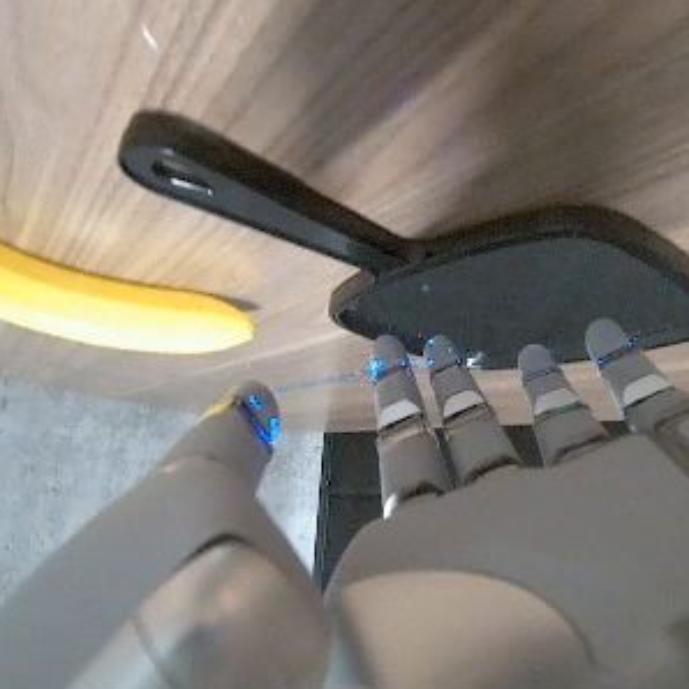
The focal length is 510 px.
**How long is the handle seen at (190, 165) in metres? A rough figure will do.**
0.11m

**How far is the yellow toy banana seen at (93, 308) from me, looking through this camera in metres? A rough figure will do.**
0.30m

